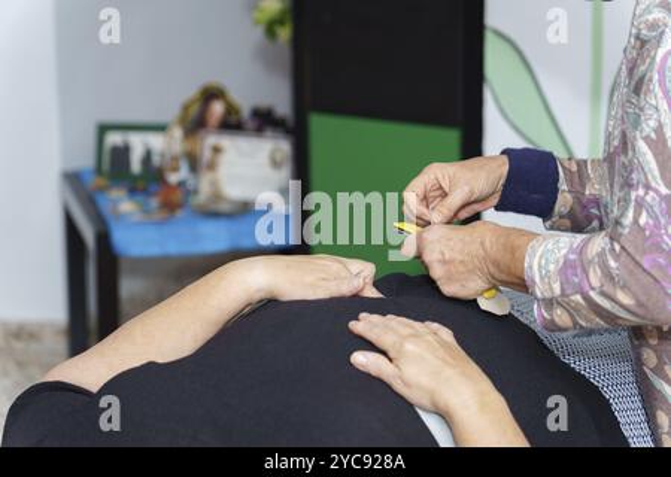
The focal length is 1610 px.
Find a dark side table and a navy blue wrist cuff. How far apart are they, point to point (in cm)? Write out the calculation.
Dark side table: at (134, 242), depth ≈ 318.1 cm
Navy blue wrist cuff: at (530, 182), depth ≈ 218.1 cm
Offset across the image ≈ 66.4 cm
Depth offset = 318.1 − 218.1 = 100.0 cm
Total distance = √(offset across the image² + depth offset²) = √(66.4² + 100.0²) = 120.0 cm
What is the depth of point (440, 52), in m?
3.100
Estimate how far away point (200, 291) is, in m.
2.015
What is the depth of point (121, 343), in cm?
199.6
